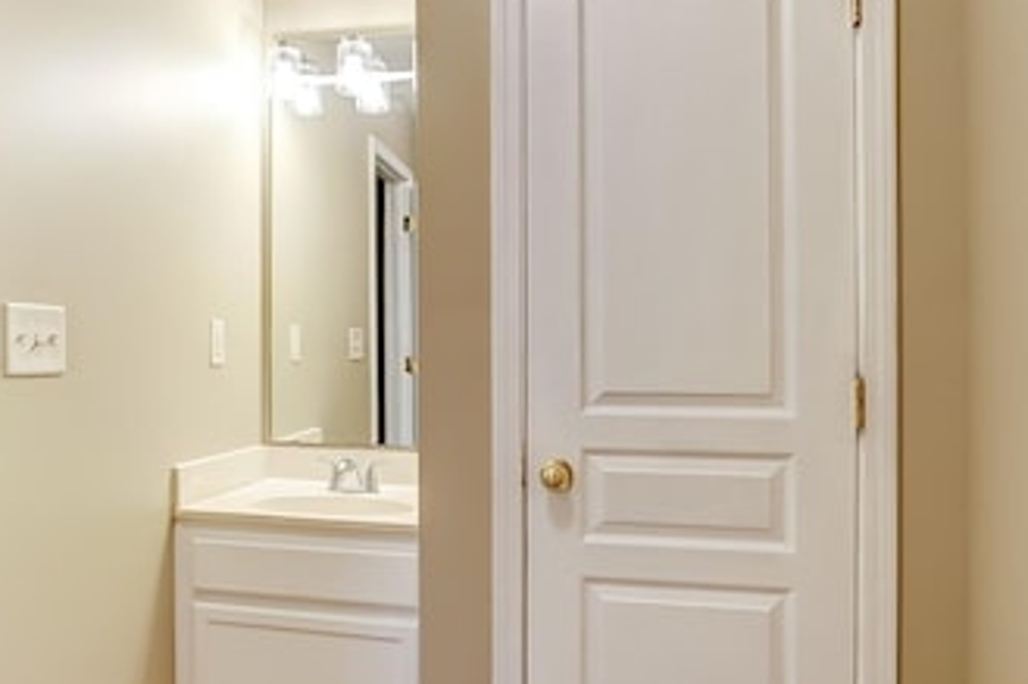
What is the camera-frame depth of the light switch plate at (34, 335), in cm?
161.5
